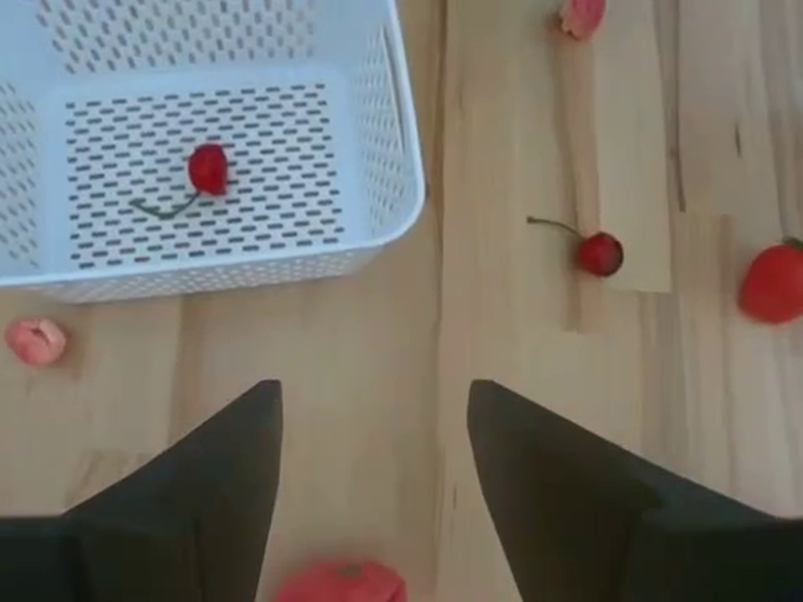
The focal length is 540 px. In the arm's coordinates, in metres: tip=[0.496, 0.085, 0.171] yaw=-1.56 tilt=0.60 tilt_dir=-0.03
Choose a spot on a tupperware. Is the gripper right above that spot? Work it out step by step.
Tupperware: at (405, 168)
Where the gripper would land: (344, 420)
Error right in the image ≈ 0.022 m
Error up in the image ≈ 0.103 m
Image right, in the arm's axes = (cos(yaw), sin(yaw)) = (cos(-1.56), sin(-1.56)) = (0.011, -1.000)
Image up, in the arm's axes = (-sin(yaw), cos(yaw)) = (1.000, 0.011)
Move = error right · image right + error up · image up = 0.022 · (0.011, -1.000) + 0.103 · (1.000, 0.011) = (0.103, -0.021) m
New position = tip + move = (0.496, 0.085) + (0.103, -0.021) = (0.599, 0.064) m
Distance to move = √(0.103² + (-0.021)²) = 0.105 m
Lined up (within 0.02 m)? 0.105 ≥ 0.02, so no
